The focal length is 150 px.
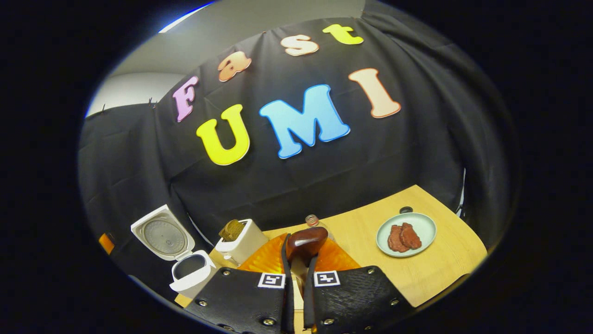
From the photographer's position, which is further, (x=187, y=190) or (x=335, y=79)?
(x=187, y=190)

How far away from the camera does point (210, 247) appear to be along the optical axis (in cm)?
76.0

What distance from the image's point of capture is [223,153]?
707mm

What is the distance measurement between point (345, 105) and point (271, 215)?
0.710 metres

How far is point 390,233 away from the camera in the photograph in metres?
0.364

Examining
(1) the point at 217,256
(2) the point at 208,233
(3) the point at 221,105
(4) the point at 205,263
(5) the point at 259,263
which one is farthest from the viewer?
(2) the point at 208,233

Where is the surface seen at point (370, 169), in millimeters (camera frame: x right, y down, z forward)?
(334, -2, 632)

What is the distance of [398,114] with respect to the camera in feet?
1.831

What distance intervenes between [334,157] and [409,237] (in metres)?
0.478

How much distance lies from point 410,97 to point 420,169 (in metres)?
0.431

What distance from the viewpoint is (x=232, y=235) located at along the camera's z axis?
1.486 ft

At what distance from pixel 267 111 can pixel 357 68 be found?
21.15 inches

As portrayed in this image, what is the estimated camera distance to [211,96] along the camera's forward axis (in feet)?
2.199

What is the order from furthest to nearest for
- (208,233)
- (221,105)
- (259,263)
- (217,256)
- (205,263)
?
1. (208,233)
2. (221,105)
3. (217,256)
4. (205,263)
5. (259,263)

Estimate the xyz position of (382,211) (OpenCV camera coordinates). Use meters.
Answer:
(0.341, 0.191, 0.512)

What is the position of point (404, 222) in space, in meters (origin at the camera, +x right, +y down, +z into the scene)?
(0.357, 0.200, 0.374)

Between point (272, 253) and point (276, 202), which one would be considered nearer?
point (272, 253)

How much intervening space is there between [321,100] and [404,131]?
44.0 centimetres

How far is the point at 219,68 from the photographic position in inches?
25.09

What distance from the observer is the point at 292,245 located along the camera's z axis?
89mm

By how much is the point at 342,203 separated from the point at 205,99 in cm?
101.6

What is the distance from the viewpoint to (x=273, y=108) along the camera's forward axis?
2.111 feet

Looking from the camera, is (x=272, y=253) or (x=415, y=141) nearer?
(x=272, y=253)
